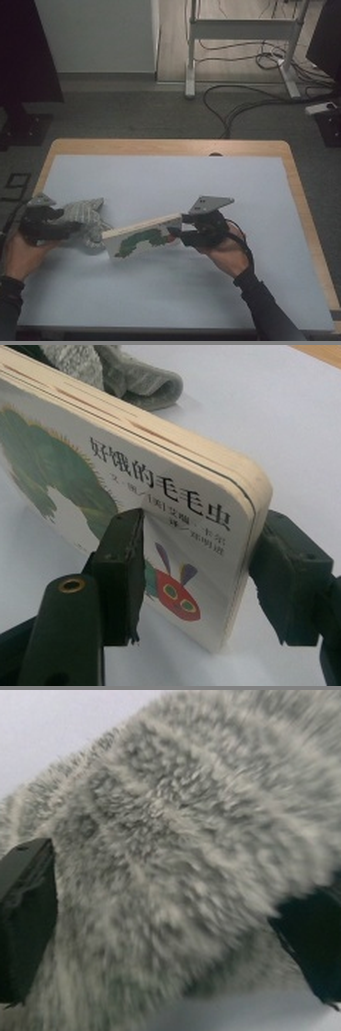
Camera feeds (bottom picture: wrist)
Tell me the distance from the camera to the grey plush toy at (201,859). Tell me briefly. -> Roughly 3.1 inches.
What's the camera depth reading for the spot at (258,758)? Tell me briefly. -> Roughly 3.3 inches.
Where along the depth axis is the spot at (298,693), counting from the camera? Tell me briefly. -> Depth: 3.4 inches.
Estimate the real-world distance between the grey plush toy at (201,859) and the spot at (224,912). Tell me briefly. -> approx 0.5 inches
